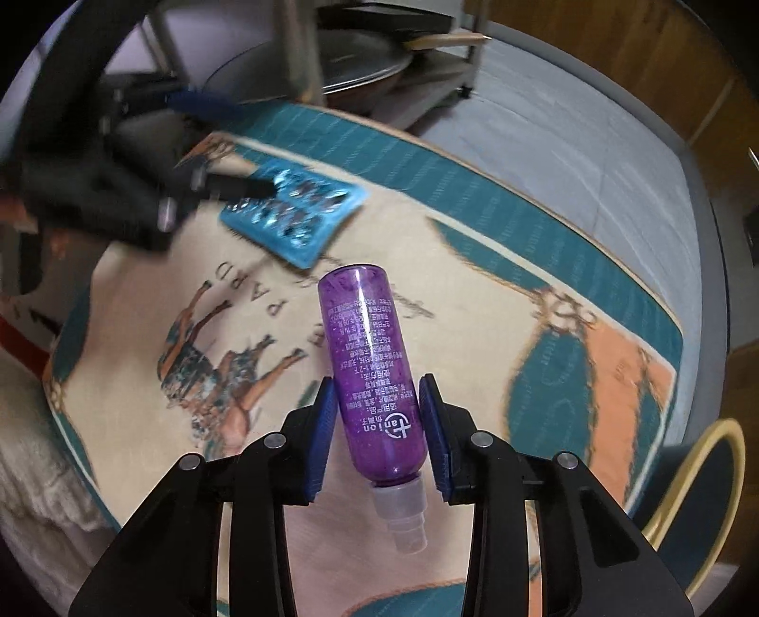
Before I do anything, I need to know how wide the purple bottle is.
0.029m

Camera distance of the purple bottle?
0.106m

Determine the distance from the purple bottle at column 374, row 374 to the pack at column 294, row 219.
0.121m

